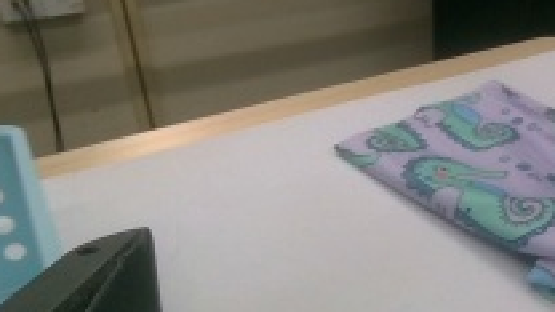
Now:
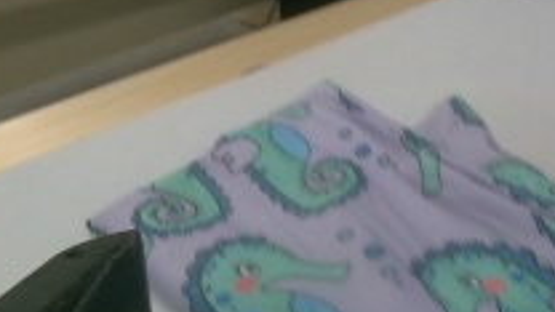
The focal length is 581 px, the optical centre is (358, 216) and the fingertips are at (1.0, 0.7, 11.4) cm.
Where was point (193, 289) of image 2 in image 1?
[409, 174]
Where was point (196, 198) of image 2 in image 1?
[404, 138]
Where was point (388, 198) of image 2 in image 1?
[533, 145]
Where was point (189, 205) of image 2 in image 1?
[400, 141]
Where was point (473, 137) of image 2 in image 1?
out of view
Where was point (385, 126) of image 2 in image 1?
[534, 106]
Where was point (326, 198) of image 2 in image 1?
[491, 142]
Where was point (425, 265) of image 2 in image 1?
out of view
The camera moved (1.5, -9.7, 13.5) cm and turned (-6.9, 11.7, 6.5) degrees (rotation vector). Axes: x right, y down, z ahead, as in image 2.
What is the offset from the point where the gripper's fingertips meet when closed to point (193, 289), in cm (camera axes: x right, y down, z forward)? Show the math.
Match in image 1: (409, 174)
Lens distortion: small
With the camera's turn undone = (409, 174) rotated by (6.9, -11.7, -6.5) degrees = (281, 103)
Shift in y = 103 - 289 = -186 px
Pixels from centre = 103 - 216 = -113 px
Depth = (focal length * move down - pixels from centre * move ahead) / shift = (581 * (-9.7) - (-113) * 13.5) / (-186) = (-5635.7 - (-1525.5)) / (-186) = -4110.2 / (-186) = 22.1 cm
Right of the camera = (x - centre x) * depth / focal length = (193 - 358) * 22.1 / 581 = -6.3 cm
Down from the camera = (y - centre y) * depth / focal length = (289 - 216) * 22.1 / 581 = 2.8 cm
Offset = (right, down, depth) - fingertips = (-6.3, 2.8, 22.1) - (1.0, 0.7, 11.4) = (-7.3, 2.1, 10.7) cm
Between the fingers? no
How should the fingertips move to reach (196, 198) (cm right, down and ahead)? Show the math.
Match in image 1: (404, 138)
Lens distortion: small
With the camera's turn undone = (404, 138) rotated by (6.9, -11.7, -6.5) degrees = (271, 66)
Shift in y = 66 - 198 = -132 px
Pixels from centre = 66 - 216 = -150 px
Depth = (focal length * move down - pixels from centre * move ahead) / shift = (581 * (-9.7) - (-150) * 13.5) / (-132) = (-5635.7 - (-2025)) / (-132) = -3610.7 / (-132) = 27.4 cm
Right of the camera = (x - centre x) * depth / focal length = (196 - 358) * 27.4 / 581 = -7.6 cm
Down from the camera = (y - centre y) * depth / focal length = (198 - 216) * 27.4 / 581 = -0.8 cm
Offset = (right, down, depth) - fingertips = (-7.6, -0.8, 27.4) - (1.0, 0.7, 11.4) = (-8.6, -1.5, 16.0) cm
Between the fingers? no
